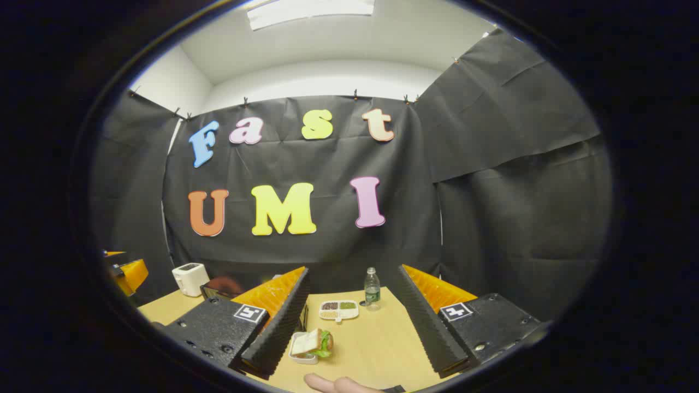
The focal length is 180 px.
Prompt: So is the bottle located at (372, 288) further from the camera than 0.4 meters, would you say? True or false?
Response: True

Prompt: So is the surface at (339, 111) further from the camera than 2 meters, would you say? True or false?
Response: False

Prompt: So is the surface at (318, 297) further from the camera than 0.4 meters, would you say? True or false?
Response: True

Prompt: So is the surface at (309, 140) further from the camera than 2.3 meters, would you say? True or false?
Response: False

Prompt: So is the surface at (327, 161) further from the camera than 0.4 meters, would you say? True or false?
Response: True

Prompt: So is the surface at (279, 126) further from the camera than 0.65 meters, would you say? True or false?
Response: True

